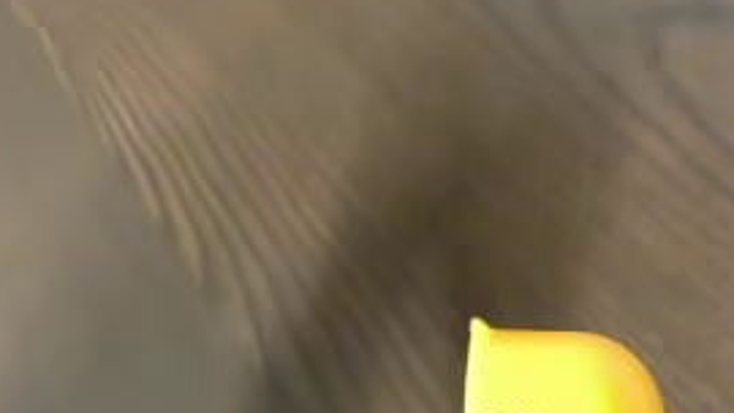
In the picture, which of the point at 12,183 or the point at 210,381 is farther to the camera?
the point at 12,183

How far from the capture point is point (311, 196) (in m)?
0.47

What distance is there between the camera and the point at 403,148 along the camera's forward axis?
0.45 meters

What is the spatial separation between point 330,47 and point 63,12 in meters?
0.28

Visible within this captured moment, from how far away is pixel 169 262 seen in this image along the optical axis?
0.50 meters

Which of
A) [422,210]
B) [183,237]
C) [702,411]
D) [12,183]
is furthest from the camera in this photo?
[12,183]

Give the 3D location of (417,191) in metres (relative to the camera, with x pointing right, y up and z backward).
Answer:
(0.026, 0.007, -0.436)

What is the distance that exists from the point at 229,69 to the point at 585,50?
23.3 centimetres

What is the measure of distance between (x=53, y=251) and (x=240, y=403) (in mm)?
197

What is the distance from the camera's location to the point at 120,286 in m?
0.51

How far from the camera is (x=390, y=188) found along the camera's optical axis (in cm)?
44.6

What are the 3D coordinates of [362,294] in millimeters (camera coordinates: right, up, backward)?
(-1, -42, -421)

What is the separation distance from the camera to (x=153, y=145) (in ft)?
1.83

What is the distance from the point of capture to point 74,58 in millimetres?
656

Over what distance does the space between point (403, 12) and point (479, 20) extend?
5.2 centimetres

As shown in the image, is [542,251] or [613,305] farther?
[542,251]

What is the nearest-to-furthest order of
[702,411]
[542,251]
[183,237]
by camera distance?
[702,411] → [542,251] → [183,237]

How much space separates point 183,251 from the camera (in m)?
0.50

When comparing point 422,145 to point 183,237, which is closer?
point 422,145

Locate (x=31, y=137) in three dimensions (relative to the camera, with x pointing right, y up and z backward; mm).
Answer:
(-231, 48, -632)

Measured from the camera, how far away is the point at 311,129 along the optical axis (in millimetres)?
495

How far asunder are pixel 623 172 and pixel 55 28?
0.48 metres

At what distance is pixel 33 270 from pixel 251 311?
179 mm
